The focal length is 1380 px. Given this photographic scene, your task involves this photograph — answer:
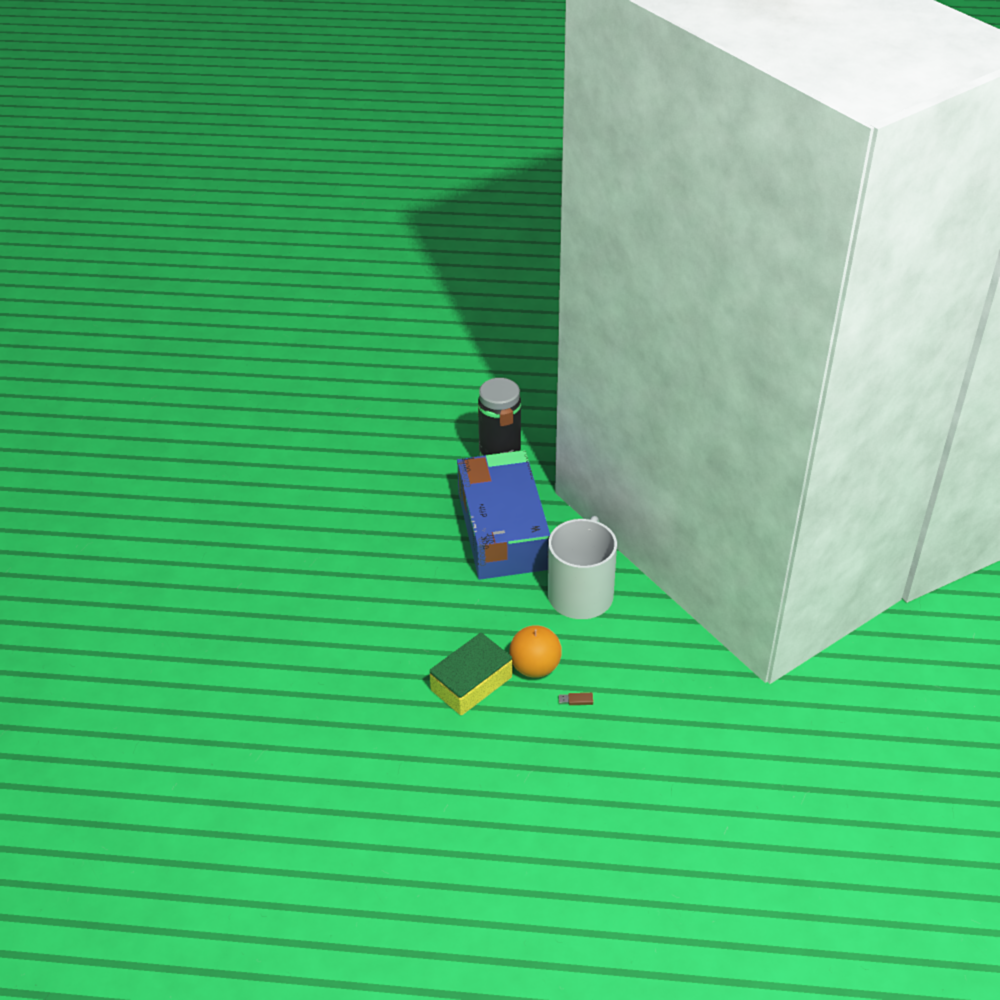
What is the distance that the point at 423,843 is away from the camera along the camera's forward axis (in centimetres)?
156.0

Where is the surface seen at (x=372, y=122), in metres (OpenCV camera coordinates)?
(-0.255, -0.756, 2.762)

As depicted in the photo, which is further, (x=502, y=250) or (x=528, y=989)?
(x=502, y=250)

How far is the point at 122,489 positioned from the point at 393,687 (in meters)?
0.551

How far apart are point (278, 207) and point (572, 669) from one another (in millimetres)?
1204

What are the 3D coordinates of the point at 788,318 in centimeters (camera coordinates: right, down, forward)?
(29.1, -18.3, 139.2)

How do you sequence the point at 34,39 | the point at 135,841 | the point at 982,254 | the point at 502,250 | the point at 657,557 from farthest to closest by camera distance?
the point at 34,39, the point at 502,250, the point at 657,557, the point at 135,841, the point at 982,254

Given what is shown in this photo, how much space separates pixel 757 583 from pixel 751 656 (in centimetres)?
12.5

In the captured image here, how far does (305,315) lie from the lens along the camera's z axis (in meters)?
2.293

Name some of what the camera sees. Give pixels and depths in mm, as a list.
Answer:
- jar (499, 417): 1904 mm
- plug (576, 699): 1696 mm

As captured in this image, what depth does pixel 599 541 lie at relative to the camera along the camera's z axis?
1809 millimetres

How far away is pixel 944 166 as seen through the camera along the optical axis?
1.290 metres

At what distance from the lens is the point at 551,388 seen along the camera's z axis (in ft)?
7.041

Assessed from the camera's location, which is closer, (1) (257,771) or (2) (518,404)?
(1) (257,771)

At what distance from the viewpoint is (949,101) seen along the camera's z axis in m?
1.235

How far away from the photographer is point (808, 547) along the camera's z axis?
156.9 cm

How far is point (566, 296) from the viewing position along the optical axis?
1.725 meters

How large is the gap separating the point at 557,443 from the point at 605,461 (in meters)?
0.110
